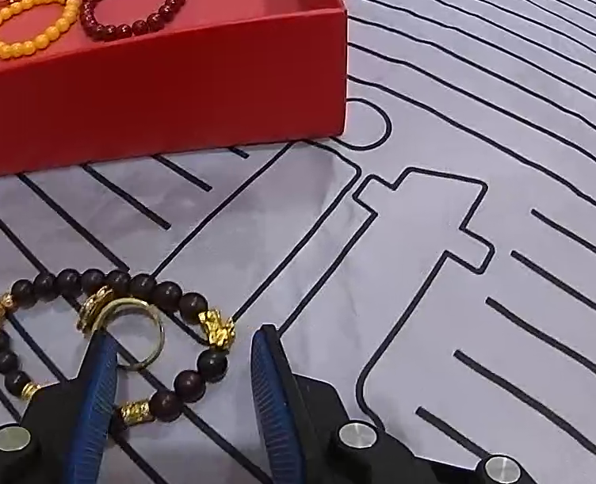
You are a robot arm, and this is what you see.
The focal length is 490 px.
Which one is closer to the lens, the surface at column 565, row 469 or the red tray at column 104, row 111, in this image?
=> surface at column 565, row 469
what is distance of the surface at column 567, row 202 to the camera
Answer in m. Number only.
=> 0.149
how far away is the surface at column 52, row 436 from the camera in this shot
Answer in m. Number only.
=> 0.074
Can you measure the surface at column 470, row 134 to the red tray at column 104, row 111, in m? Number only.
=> 0.125
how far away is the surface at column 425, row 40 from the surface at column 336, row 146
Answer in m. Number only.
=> 0.074
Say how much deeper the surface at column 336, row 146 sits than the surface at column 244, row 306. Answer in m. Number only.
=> 0.029
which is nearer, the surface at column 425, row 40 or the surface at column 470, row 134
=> surface at column 470, row 134
